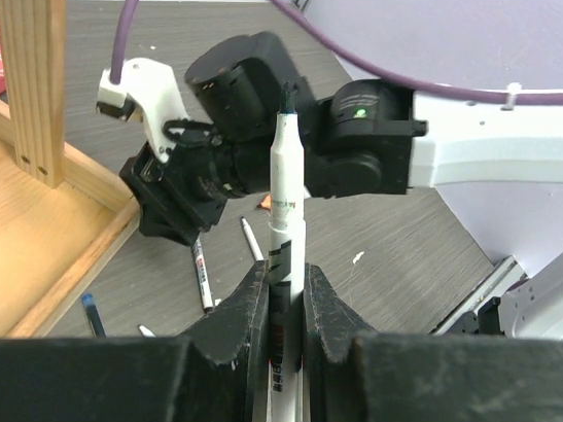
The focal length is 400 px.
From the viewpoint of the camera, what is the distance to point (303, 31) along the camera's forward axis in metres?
0.869

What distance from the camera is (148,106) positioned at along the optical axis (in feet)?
1.028

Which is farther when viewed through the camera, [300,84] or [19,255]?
[19,255]

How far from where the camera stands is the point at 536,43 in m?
0.644

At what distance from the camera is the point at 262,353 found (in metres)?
0.104

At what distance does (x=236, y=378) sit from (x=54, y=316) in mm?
379

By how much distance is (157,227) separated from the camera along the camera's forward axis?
409mm

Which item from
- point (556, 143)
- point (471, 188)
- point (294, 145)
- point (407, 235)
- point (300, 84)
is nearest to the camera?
point (294, 145)

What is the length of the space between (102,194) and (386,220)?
44.1cm

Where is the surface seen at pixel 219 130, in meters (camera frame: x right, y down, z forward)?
(-0.045, -0.059, 0.299)

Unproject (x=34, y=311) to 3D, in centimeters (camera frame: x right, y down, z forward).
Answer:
(-21.1, 8.6, 34.4)

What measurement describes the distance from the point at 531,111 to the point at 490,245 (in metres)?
0.626

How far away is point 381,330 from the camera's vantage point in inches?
21.92

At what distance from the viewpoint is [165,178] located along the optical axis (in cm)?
33.6

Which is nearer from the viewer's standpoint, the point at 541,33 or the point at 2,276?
the point at 2,276

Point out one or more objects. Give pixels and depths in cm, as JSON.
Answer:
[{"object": "green indicator light", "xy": [358, 112], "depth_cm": 28.4}]

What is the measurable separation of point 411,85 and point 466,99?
40 mm

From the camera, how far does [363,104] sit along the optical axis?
0.945ft
